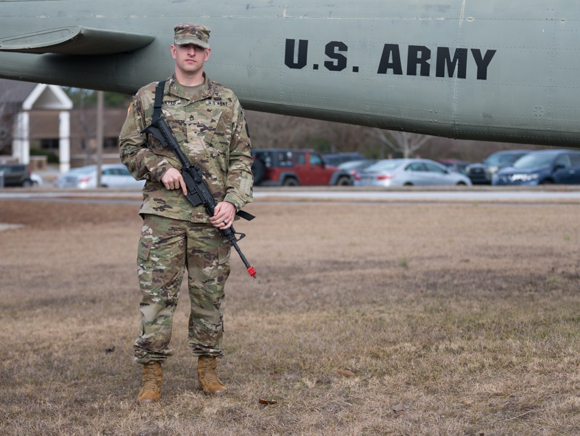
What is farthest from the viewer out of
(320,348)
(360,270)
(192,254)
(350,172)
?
(350,172)

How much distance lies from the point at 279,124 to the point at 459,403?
39856mm

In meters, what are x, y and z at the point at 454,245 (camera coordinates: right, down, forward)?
(2.77, 0.46, 12.95)

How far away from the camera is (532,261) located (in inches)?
419

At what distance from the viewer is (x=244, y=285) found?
9.91m

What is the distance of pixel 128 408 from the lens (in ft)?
15.5

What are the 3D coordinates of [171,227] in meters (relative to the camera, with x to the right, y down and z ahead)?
(-0.74, 0.06, 4.84)

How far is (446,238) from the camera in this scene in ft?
45.5

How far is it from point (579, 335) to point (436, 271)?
4483 mm

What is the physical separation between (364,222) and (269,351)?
36.7 ft

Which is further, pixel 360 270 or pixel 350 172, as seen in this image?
pixel 350 172

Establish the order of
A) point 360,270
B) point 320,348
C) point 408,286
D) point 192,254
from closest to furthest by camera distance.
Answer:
point 192,254, point 320,348, point 408,286, point 360,270

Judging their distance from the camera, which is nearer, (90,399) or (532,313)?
(90,399)

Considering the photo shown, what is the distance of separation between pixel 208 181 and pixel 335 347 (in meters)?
1.85

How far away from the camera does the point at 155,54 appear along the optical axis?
7.27m

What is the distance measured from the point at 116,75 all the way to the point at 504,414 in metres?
4.81

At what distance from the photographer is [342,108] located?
703 centimetres

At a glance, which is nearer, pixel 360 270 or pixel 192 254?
pixel 192 254

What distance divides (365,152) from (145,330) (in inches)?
2119

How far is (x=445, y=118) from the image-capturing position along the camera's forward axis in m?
6.79

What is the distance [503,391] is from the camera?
15.4ft

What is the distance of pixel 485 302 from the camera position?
7.51 metres

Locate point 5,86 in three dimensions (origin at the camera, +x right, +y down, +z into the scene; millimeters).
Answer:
(-14677, -6738, 39747)
